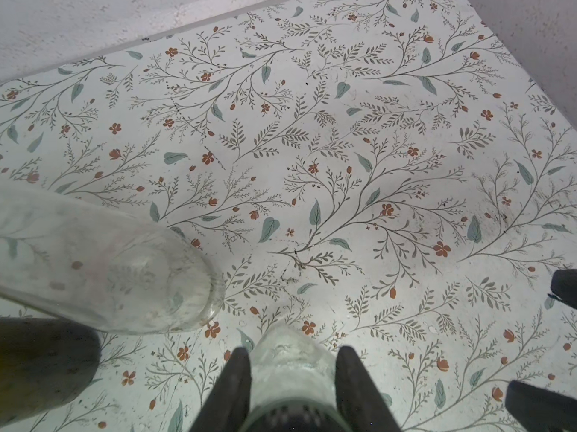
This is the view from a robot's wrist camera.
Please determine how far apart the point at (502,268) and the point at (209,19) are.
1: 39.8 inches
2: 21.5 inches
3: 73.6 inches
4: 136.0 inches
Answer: 2
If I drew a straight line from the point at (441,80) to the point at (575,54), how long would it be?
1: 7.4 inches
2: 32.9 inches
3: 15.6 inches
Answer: 1
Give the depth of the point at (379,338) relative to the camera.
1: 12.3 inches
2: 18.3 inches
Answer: 1
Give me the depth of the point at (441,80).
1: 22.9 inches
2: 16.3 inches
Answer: 2
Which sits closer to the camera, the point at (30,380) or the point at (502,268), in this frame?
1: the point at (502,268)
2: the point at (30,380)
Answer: 2
